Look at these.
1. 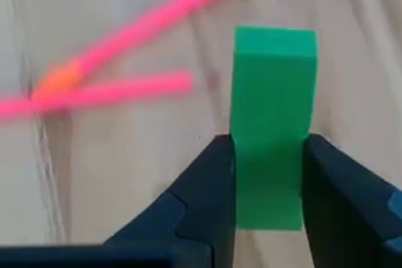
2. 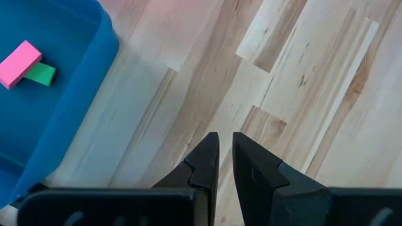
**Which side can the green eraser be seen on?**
left

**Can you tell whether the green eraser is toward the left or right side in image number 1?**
right

